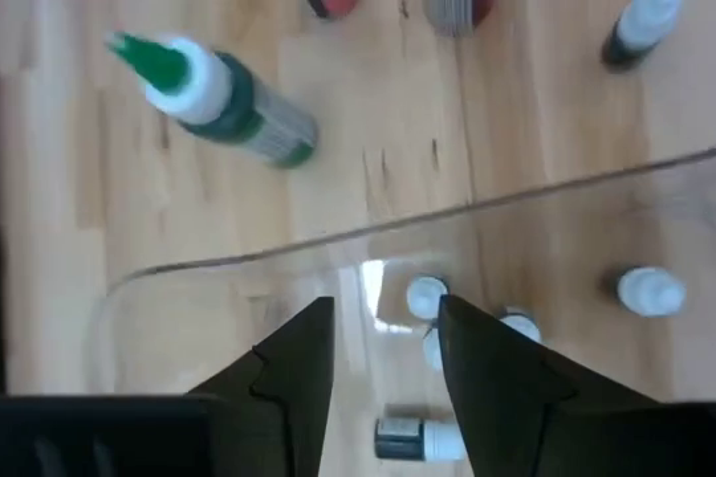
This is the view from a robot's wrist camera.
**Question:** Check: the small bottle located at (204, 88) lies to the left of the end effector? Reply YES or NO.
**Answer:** YES

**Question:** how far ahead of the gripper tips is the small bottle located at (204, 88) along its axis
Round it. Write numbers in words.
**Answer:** Six centimetres

